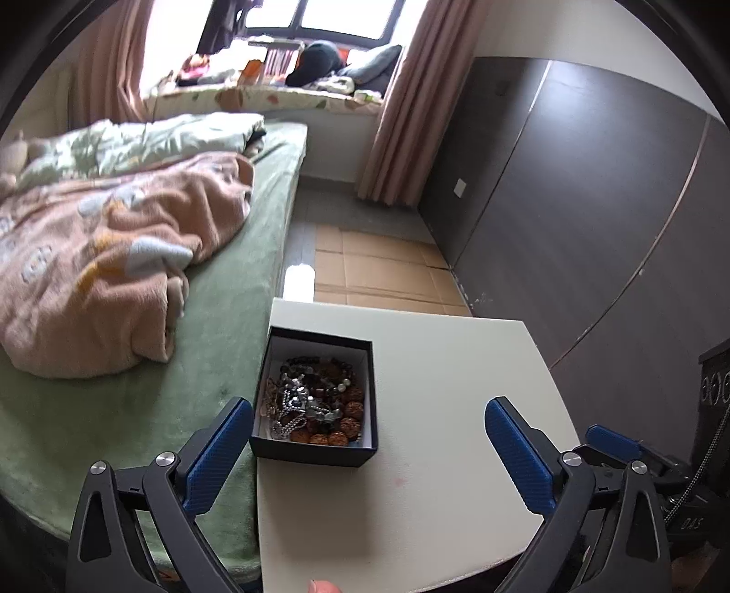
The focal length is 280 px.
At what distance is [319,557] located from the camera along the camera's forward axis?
0.17m

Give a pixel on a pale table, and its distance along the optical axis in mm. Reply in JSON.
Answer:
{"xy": [434, 433], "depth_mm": 291}

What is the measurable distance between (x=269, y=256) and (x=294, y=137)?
0.89 meters

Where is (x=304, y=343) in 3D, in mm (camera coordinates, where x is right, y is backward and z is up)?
(-63, -277, -27)

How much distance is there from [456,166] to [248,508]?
1.64 meters

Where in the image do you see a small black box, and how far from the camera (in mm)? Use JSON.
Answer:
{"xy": [315, 452], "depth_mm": 205}

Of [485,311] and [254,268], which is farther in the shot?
[485,311]

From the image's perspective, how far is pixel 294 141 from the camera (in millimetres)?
967

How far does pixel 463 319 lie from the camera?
17.31 inches

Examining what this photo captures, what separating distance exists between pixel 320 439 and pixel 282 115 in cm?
169.6

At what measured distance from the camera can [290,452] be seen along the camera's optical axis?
20.5 cm

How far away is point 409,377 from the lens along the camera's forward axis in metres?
0.34

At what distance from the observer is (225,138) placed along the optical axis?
58.8 centimetres

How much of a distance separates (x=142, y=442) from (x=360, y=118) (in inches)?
68.57

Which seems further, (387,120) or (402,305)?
(387,120)

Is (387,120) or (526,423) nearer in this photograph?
(526,423)

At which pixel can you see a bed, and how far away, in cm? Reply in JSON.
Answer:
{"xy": [219, 364], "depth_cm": 27.8}

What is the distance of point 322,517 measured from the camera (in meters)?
0.20

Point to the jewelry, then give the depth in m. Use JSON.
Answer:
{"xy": [315, 401], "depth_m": 0.251}

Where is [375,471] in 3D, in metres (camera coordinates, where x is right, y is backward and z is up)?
(0.008, -0.246, -0.151)

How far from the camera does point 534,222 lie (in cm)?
83.4
